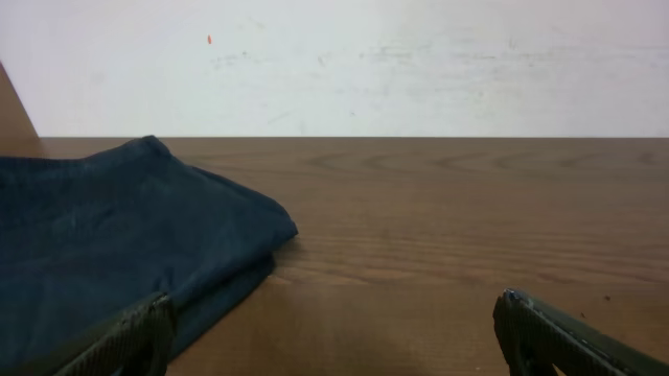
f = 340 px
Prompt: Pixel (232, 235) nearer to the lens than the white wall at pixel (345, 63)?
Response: Yes.

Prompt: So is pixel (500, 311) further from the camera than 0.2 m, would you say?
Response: No.

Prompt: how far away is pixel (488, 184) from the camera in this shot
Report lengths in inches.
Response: 18.7 in.

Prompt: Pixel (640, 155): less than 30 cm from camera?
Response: No.

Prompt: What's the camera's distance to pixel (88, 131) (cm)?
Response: 62.7 cm.

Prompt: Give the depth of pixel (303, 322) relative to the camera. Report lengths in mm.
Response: 284 mm.

